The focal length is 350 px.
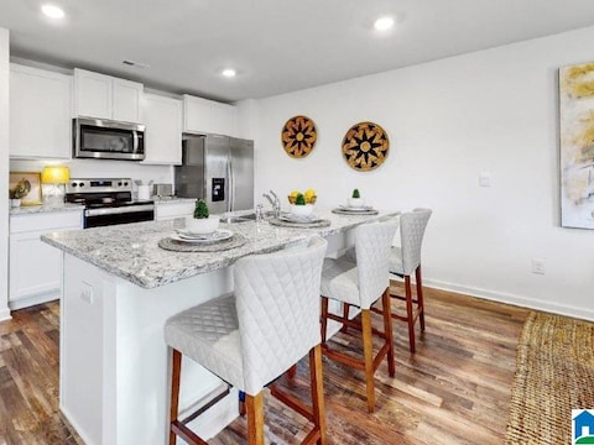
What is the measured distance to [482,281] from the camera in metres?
3.48

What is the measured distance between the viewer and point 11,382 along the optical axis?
179 cm

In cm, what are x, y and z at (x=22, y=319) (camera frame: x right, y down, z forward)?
(-221, 78, 262)

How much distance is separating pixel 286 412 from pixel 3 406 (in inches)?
55.5

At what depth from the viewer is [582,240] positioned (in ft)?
9.93

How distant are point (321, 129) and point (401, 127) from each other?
1008 millimetres

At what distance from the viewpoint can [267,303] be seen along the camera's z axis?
1.08 meters

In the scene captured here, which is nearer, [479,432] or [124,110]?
[479,432]

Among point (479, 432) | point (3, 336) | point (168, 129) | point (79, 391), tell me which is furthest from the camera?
point (168, 129)

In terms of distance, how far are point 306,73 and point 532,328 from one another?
10.4 ft

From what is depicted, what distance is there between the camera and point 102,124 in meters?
3.40

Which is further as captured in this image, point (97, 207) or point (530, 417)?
point (97, 207)

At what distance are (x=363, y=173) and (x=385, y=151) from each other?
36 centimetres

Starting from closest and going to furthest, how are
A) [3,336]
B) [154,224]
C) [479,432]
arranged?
1. [479,432]
2. [154,224]
3. [3,336]

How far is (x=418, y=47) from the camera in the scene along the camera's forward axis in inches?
126

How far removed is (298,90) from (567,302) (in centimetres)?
358

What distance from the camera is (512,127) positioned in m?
3.24

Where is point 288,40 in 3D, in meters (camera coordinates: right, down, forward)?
(-0.08, -1.55, 2.95)

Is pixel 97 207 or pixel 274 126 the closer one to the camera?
pixel 97 207

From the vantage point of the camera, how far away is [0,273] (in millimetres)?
2575

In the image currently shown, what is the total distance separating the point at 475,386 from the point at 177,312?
5.58 feet

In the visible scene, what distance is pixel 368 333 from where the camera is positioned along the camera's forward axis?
173 centimetres

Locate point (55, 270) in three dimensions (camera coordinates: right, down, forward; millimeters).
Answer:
(-2197, 432, 2967)
